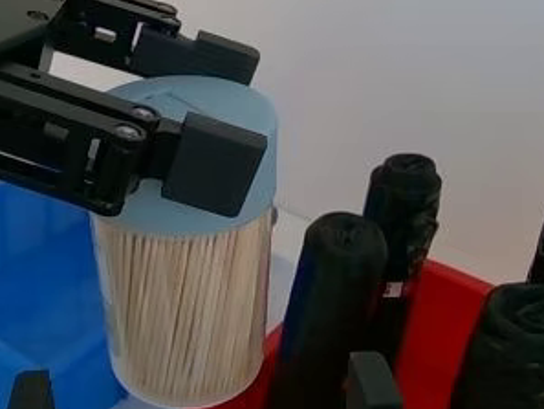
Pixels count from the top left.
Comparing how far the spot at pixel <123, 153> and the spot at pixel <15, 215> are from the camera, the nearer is the spot at pixel <123, 153>.
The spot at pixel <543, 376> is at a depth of 290 mm.
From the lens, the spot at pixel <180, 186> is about 153 mm away.
